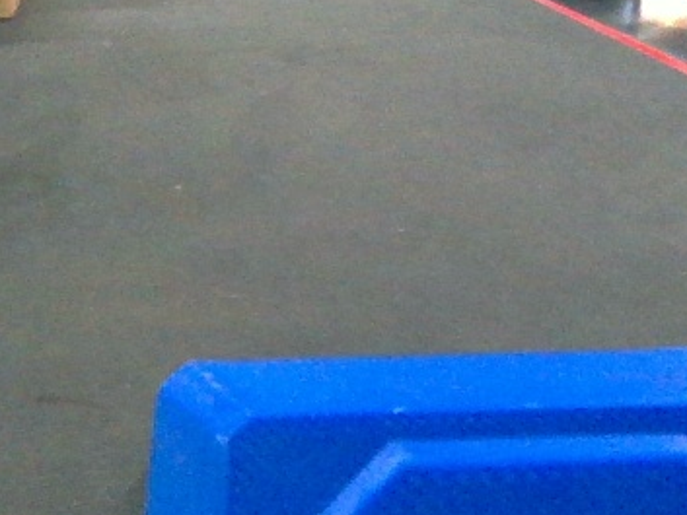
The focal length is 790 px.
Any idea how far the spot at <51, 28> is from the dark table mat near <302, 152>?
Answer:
49.1 centimeters.
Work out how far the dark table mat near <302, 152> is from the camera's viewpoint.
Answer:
69.8 centimeters.
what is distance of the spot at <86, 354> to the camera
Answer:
44.7 centimeters.
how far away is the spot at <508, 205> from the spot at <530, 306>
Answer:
14.3 centimeters.
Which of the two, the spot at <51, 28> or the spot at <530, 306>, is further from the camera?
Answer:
The spot at <51, 28>.
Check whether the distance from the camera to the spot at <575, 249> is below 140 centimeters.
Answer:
Yes.
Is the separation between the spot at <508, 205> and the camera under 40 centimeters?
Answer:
No.
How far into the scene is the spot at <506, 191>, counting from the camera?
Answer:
64.1 centimeters.
